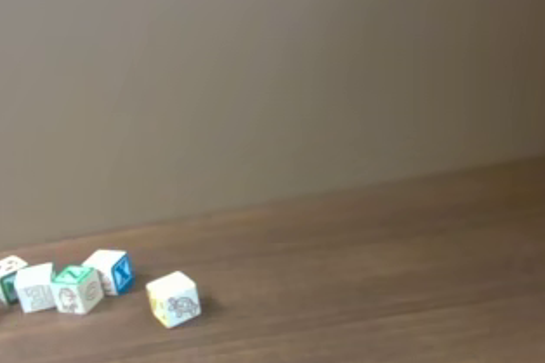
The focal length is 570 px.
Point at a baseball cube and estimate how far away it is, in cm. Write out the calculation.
Pixel: (172, 290)
Edges: (166, 277), (184, 322)
Size in pixels = sqrt((184 - 166)^2 + (322 - 277)^2) = 48 px
Actual size ≈ 3.9 cm
Distance from the camera = focal length * actual size / size in pixels = 570 * 3.9 / 48 = 46.3 cm
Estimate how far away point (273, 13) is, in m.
0.56
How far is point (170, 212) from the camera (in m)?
0.63
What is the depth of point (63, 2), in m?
0.53
